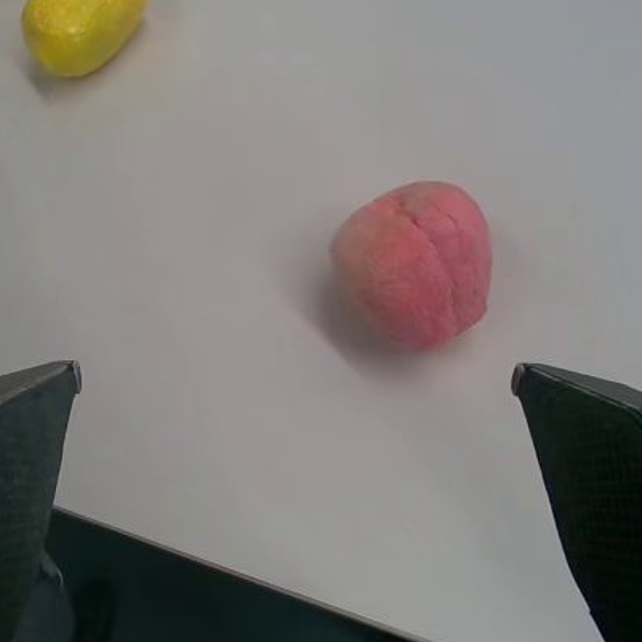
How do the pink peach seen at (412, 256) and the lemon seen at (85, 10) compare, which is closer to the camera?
pink peach
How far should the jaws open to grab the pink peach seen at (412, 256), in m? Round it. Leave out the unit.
0.06
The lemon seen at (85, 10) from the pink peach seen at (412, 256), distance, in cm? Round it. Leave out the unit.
21
